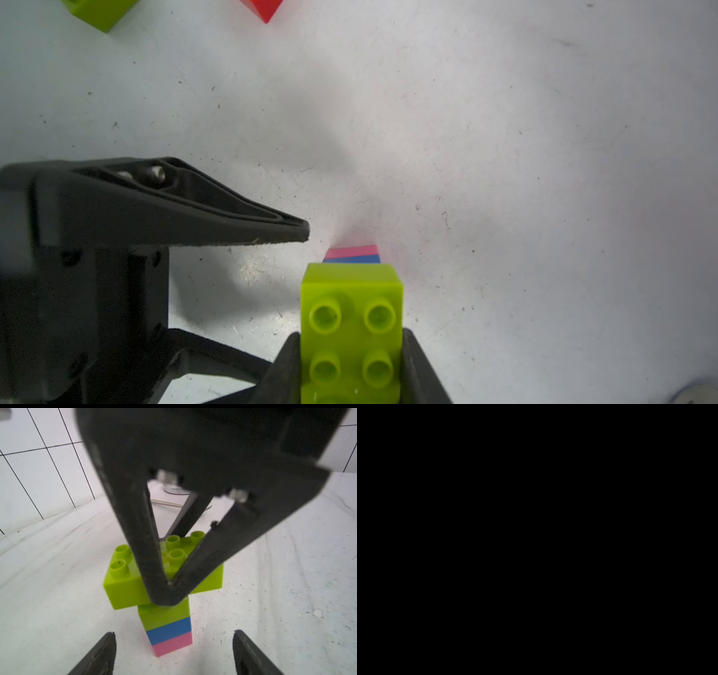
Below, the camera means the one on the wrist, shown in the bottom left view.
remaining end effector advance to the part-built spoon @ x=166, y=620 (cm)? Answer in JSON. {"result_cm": 0.6}
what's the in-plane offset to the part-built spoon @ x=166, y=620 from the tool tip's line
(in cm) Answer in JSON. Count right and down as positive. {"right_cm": -0.3, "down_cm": -0.6}
